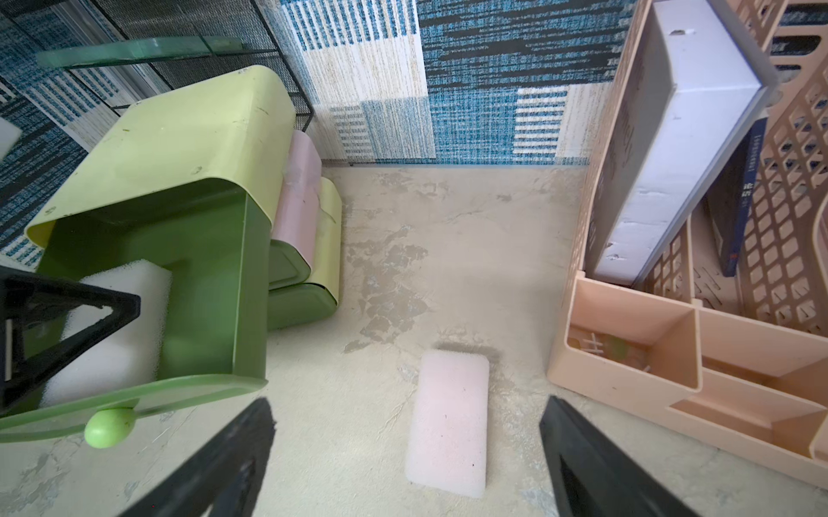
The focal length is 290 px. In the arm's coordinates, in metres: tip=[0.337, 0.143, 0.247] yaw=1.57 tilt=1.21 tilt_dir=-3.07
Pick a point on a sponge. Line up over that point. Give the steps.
Sponge: at (119, 363)
Where the gripper would land: (454, 495)
Error right in the picture ≈ -0.240 m
Error up in the picture ≈ 0.066 m
Picture right, in the arm's axes = (cos(yaw), sin(yaw)) = (cos(1.57), sin(1.57)) = (0.001, 1.000)
Picture up, in the arm's axes = (-sin(yaw), cos(yaw)) = (-1.000, 0.001)
Move = error right × picture right + error up × picture up = -0.240 × (0.001, 1.000) + 0.066 × (-1.000, 0.001) = (-0.066, -0.240) m
New position = tip + move = (0.337, 0.143) + (-0.066, -0.240) = (0.271, -0.097) m
Length of the move = √((-0.066)² + (-0.240)²) = 0.249 m
Lined up before moving (within 0.02 m)? 0.249 ≥ 0.02, so no
